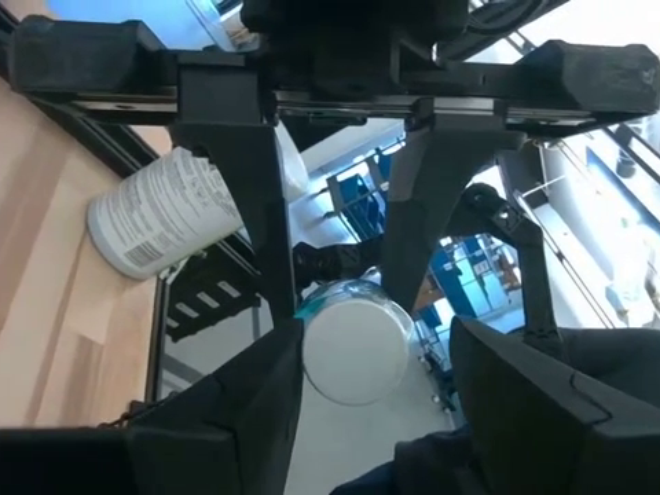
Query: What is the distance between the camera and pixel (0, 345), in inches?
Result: Measured from the camera, pixel (0, 345) is 12.8 in away.
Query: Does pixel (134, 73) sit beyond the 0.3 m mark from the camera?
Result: no
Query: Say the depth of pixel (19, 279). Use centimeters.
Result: The depth of pixel (19, 279) is 36.5 cm.
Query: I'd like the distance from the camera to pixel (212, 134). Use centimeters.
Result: In camera coordinates, pixel (212, 134) has a depth of 12.6 cm.
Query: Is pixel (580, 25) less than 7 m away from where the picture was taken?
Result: yes
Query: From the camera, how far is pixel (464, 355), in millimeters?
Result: Relative to the camera, pixel (464, 355) sits at a depth of 96 mm.
